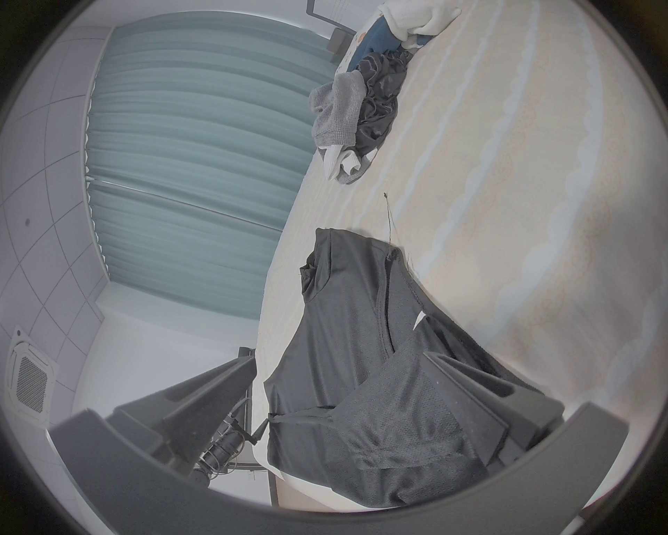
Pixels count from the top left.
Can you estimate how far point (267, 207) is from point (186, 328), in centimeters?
It comes to 201 cm.
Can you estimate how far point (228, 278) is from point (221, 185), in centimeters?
It comes to 111 cm.
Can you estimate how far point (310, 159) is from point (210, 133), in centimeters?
It comes to 86 cm.
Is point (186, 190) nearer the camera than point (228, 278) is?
yep
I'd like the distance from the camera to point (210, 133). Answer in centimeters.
It's 104 cm away.
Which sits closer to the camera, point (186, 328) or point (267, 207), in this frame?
Point (267, 207) is closer.
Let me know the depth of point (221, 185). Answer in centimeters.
Roughly 133 cm.
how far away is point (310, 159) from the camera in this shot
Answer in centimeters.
That's 136 cm.
